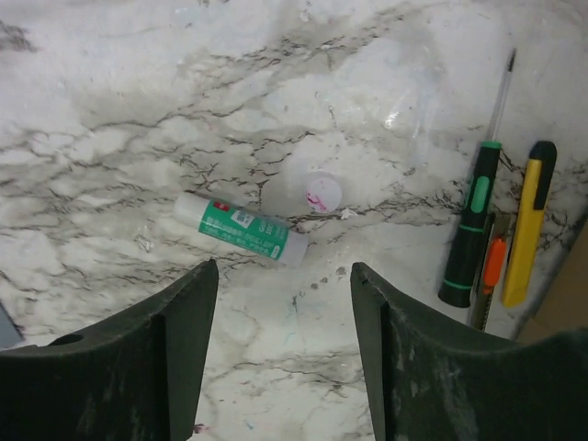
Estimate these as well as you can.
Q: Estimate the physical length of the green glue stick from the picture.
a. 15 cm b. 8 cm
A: b.
